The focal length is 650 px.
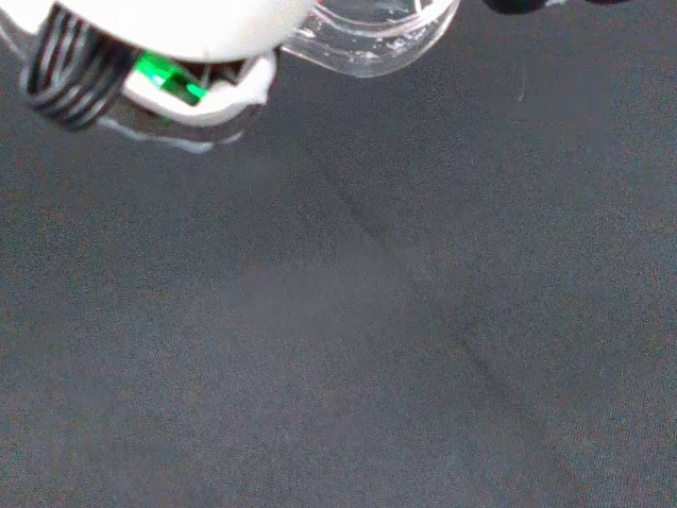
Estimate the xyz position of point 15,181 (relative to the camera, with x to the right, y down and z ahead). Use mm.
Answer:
(-121, -27, 246)

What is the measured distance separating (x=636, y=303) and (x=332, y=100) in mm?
158

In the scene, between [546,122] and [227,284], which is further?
[546,122]

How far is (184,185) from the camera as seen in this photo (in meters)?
0.254

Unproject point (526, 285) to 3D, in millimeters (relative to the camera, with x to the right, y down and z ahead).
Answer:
(68, 11, 234)

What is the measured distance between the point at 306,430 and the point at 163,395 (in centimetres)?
4.3

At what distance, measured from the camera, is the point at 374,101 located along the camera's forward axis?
0.306 meters

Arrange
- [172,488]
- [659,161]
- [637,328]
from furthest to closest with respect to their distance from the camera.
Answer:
1. [659,161]
2. [637,328]
3. [172,488]

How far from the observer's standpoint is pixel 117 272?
0.722 ft

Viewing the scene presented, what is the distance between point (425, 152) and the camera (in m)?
0.283

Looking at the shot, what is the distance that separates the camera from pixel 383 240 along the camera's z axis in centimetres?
24.3

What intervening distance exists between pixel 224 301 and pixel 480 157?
13.4cm

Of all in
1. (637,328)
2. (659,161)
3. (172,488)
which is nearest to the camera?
(172,488)

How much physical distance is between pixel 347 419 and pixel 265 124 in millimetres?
147

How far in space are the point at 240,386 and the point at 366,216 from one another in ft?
0.290

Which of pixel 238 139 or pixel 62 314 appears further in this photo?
pixel 238 139

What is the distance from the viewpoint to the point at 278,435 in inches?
7.26

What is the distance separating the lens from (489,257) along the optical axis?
242 millimetres

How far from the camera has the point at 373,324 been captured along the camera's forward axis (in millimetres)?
215

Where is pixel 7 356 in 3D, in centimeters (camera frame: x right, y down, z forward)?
(-9.7, 3.0, 19.4)

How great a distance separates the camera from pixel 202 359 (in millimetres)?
199

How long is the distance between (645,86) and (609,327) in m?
0.174
